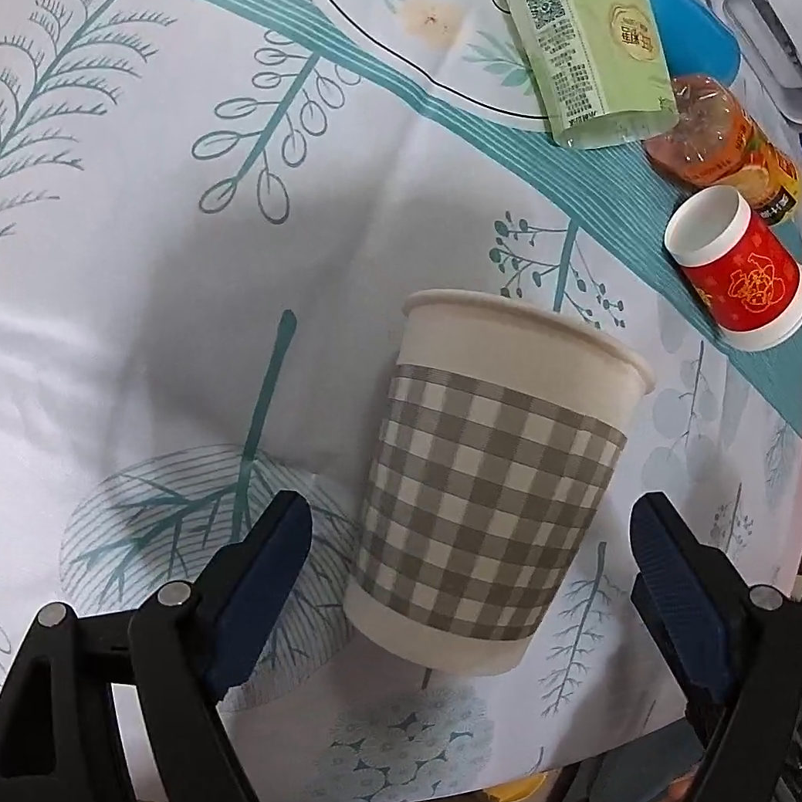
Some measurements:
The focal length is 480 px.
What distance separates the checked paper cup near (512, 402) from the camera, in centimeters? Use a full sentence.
The checked paper cup near (512, 402) is at a depth of 10.0 cm.

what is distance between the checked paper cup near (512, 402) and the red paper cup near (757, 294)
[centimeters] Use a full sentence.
The distance separating the checked paper cup near (512, 402) and the red paper cup near (757, 294) is roughly 19.1 cm.

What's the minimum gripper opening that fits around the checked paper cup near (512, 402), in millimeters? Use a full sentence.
The real width of the checked paper cup near (512, 402) is roughly 56 mm.

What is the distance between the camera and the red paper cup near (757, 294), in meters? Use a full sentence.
Looking through the camera, the red paper cup near (757, 294) is about 0.215 m away.

